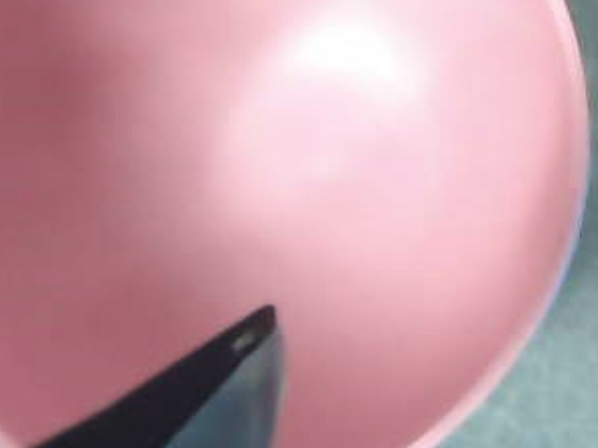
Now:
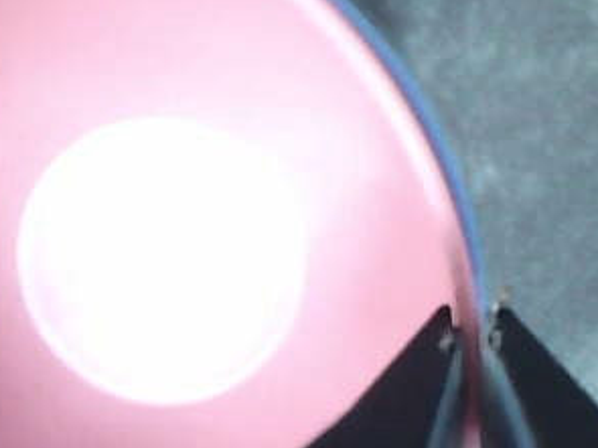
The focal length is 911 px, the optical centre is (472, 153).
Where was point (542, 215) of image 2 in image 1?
out of view
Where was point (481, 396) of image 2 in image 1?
on the gripper
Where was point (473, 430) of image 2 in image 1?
on the gripper
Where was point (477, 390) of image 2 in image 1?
on the gripper
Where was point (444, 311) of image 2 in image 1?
on the gripper
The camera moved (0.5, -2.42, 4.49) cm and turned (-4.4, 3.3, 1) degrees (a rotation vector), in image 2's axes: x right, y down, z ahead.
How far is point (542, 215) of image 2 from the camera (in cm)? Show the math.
Same point in image 1: out of view, so can't triangulate
Estimated depth ~ 21.9 cm
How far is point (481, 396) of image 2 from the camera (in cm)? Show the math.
Same point in image 1: it moves with the camera, so can't triangulate
Estimated depth ~ 11.5 cm
